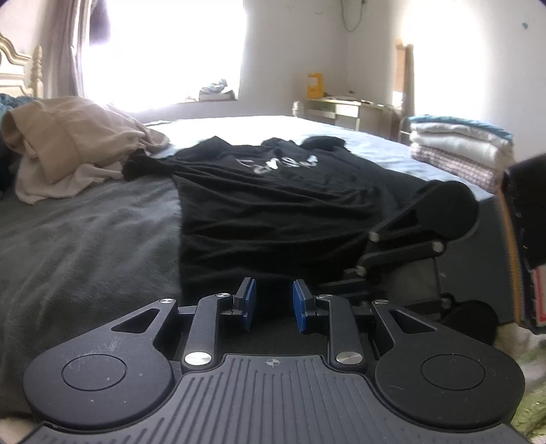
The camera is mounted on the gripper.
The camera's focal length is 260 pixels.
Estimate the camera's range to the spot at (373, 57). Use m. 2.01 metres.
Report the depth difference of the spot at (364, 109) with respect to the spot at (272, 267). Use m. 1.66 metres.
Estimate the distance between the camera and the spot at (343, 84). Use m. 2.45 metres.
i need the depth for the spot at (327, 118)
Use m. 2.21 metres.
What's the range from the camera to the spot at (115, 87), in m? 1.89 metres.
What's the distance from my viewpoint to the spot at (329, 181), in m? 0.40 metres.
